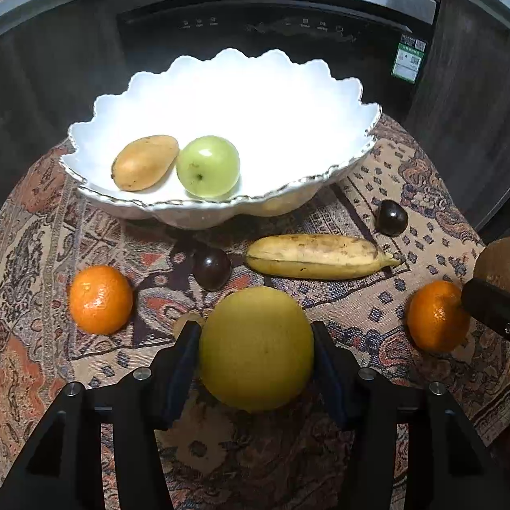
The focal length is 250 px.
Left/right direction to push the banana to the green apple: left.
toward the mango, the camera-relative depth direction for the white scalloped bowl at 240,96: closer
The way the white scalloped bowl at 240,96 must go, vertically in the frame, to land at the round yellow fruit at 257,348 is down.
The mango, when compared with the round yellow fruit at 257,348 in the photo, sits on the left.
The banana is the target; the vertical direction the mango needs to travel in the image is down.
